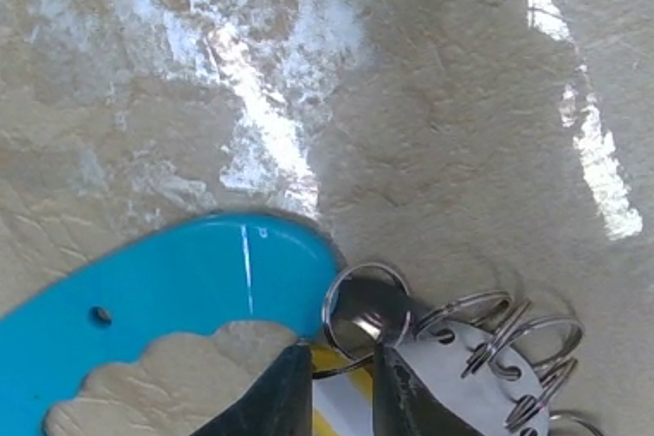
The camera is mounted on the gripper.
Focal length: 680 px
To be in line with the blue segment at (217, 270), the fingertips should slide 2.9 cm left.
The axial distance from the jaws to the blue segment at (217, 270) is 1.9 cm.
